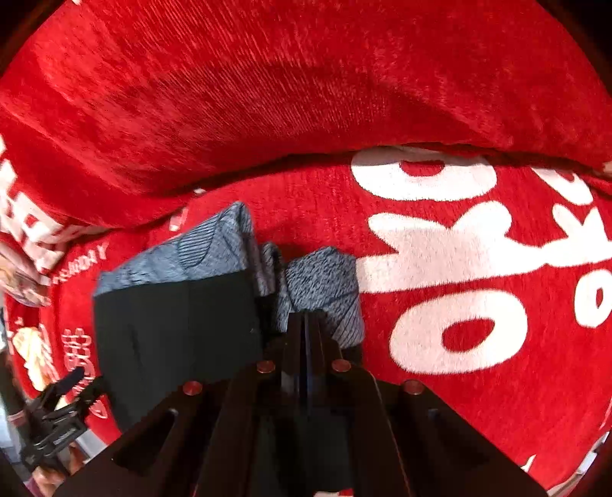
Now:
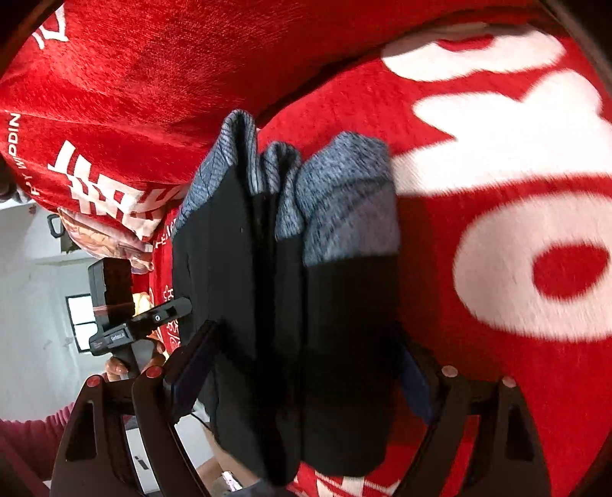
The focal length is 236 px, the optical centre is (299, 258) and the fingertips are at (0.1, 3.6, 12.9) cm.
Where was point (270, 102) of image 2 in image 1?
[224, 171]
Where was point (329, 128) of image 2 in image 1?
[290, 220]
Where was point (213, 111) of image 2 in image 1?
[179, 171]
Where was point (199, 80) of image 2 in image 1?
[187, 138]
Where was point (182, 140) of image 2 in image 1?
[122, 183]
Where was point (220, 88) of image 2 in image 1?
[200, 152]
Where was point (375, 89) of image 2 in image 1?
[339, 195]
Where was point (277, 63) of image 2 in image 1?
[266, 148]
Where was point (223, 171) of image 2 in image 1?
[228, 270]
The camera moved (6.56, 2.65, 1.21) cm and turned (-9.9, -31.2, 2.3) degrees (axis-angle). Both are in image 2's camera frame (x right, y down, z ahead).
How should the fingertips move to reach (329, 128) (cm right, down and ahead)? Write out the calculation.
Match in image 1: (290, 220)
Lens distortion: large, but it mostly cancels out here
Corrected for the turn = (290, 220) rotated by (9.9, 31.2, -2.3) degrees = (430, 164)
Disparity in x = 430 - 329 = 101 px
Pixels from centre = 430 - 299 = 131 px
Depth = (focal length * move right - pixels from centre * move ahead) / disparity = (236 * 6.56 - 131 * 1.21) / 101 = (1548.16 - 158.51) / 101 = 1389.65 / 101 = 13.8 cm
Right of the camera ≈ 2.0 cm
Down from the camera ≈ -8.7 cm
From the fingertips = (right, down, depth) - fingertips = (2.0, -8.7, 13.8) - (0.1, 3.6, 12.9) = (1.9, -12.3, 0.9) cm
Would closing now pinch that exact spot? no
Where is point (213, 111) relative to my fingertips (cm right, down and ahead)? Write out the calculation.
Match in image 1: (179, 171)
Lens distortion: large, but it mostly cancels out here
Corrected for the turn = (179, 171) rotated by (9.9, 31.2, -2.3) degrees = (309, 136)
Disparity in x = 309 - 213 = 96 px
Pixels from centre = 309 - 299 = 10 px
Depth = (focal length * move right - pixels from centre * move ahead) / disparity = (236 * 6.56 - 10 * 1.21) / 96 = (1548.16 - 12.1) / 96 = 1536.06 / 96 = 16.0 cm
Right of the camera ≈ -7.2 cm
Down from the camera ≈ -12.4 cm
From the fingertips = (right, down, depth) - fingertips = (-7.2, -12.4, 16.0) - (0.1, 3.6, 12.9) = (-7.3, -16.0, 3.1) cm
Would closing now pinch that exact spot? no
